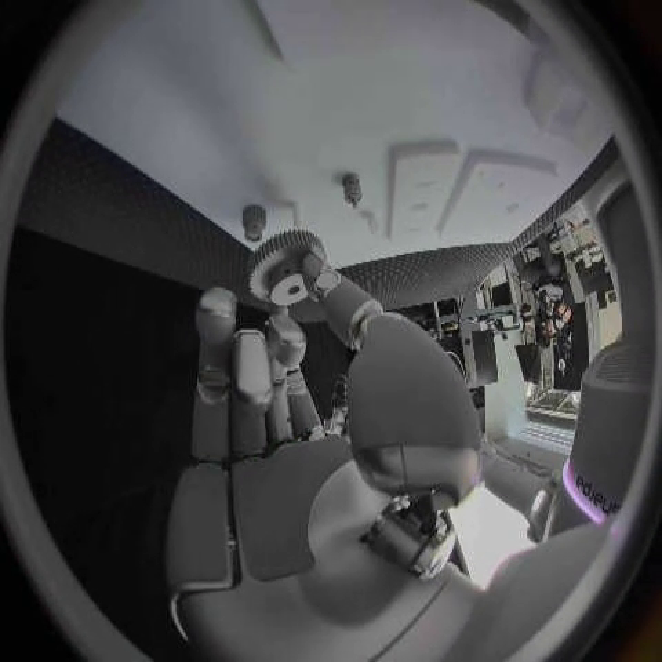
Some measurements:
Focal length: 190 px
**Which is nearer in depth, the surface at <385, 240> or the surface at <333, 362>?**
surface at <385, 240>

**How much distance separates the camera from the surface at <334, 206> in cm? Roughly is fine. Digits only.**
16

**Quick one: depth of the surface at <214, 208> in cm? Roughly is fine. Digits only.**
13

